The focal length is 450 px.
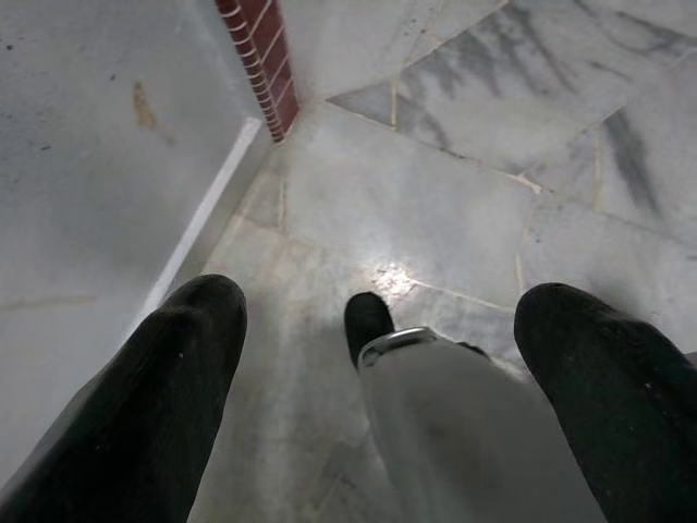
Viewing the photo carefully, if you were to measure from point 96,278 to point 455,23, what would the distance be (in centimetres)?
62.5

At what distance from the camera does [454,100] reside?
67.8 cm

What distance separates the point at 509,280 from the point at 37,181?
1.897 ft

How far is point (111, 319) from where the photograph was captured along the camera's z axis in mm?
471

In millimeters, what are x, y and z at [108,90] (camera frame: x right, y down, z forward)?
(-171, -120, 303)

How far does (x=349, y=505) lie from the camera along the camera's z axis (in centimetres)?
62.6

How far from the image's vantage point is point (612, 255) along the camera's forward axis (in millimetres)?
665

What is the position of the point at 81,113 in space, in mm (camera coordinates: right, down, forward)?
(-182, -100, 290)

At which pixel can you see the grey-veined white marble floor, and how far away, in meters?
(457, 196), 0.665 meters

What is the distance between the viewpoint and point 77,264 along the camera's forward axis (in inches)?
14.37

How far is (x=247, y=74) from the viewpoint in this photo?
1.502 feet

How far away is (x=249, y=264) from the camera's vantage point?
0.648 m

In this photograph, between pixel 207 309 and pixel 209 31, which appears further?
pixel 209 31

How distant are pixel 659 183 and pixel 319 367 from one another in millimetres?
588

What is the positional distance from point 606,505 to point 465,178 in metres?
0.629

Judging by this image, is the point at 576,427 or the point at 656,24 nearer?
the point at 576,427

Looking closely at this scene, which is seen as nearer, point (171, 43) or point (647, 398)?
point (647, 398)

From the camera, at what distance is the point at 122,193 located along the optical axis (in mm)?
377
